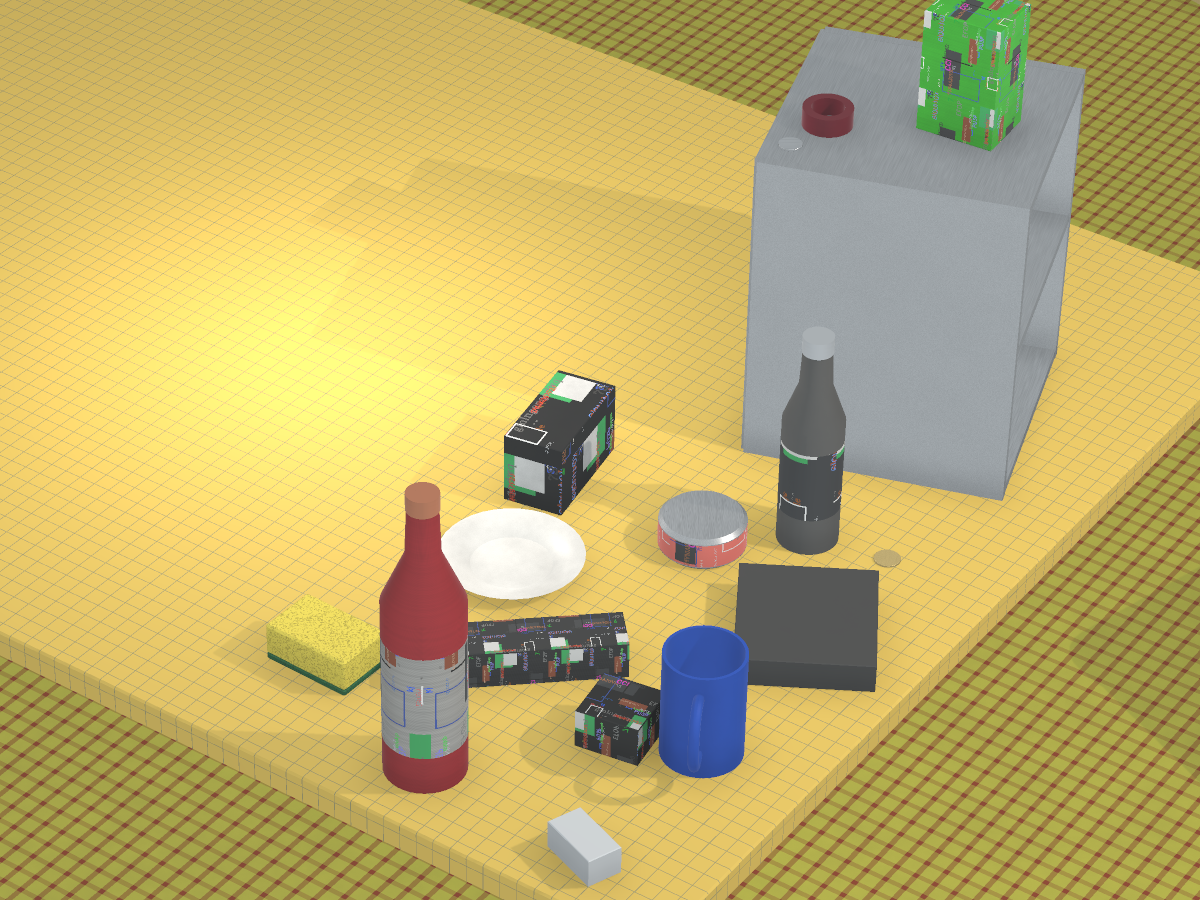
what is distance of the coin at (x=790, y=144) to the camera
A) 15.60 m
B) 31.56 m
C) 3.81 m
D) 7.71 m
C
Estimate depth: the mug at (x=703, y=701).
A) 1.85 m
B) 3.53 m
B
Give the depth of the bottle at (x=424, y=657) relative to the camera.
A) 2.35 m
B) 3.48 m
B
Do you think the spot at pixel (x=507, y=15) or the spot at pixel (x=724, y=771) is closer to the camera?
A) the spot at pixel (x=724, y=771)
B) the spot at pixel (x=507, y=15)
A
camera to the spot at pixel (x=797, y=646) distance pls
A) 0.41 m
B) 1.78 m
C) 0.85 m
D) 3.70 m
D
Quick one: depth of the spot at pixel (x=960, y=431)?
A) 3.90 m
B) 1.85 m
C) 17.27 m
D) 8.21 m
A
Need depth of the spot at pixel (x=899, y=439) from the camera.
A) 6.83 m
B) 3.92 m
B
Quick one: depth of the spot at pixel (x=734, y=187)?
A) 4.38 m
B) 8.22 m
A
